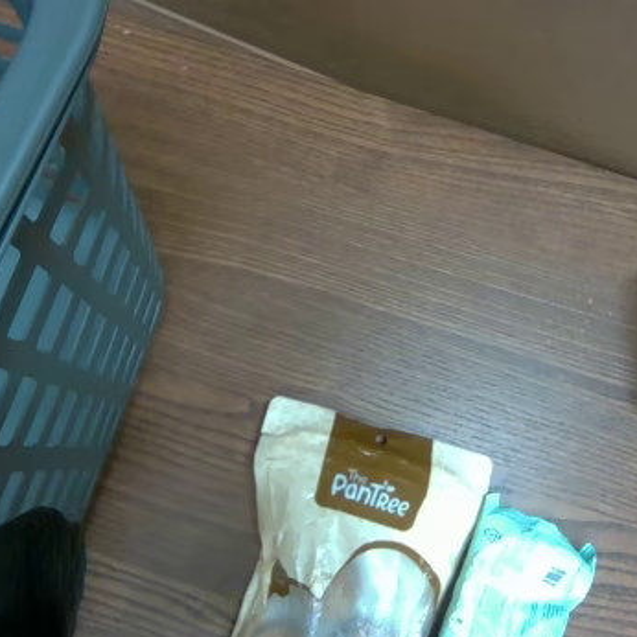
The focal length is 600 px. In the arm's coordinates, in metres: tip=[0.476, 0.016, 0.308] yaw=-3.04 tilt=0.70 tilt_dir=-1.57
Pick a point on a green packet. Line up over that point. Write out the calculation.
Green packet: at (527, 577)
Where the gripper would land: (320, 497)
Offset right in the image: about 0.131 m
Offset up in the image: about -0.048 m
Image right, in the arm's axes = (cos(yaw), sin(yaw)) = (cos(-3.04), sin(-3.04)) = (-0.995, -0.101)
Image up, in the arm's axes = (-sin(yaw), cos(yaw)) = (0.101, -0.995)
Move = offset right * image right + offset up * image up = 0.131 * (-0.995, -0.101) + (-0.048) * (0.101, -0.995) = (-0.135, 0.035) m
New position = tip + move = (0.476, 0.016) + (-0.135, 0.035) = (0.341, 0.051) m
Distance to move = sqrt((-0.135)^2 + 0.035^2) = 0.139 m
Lined up before moving (within 0.02 m)? 0.139 >= 0.02, so no
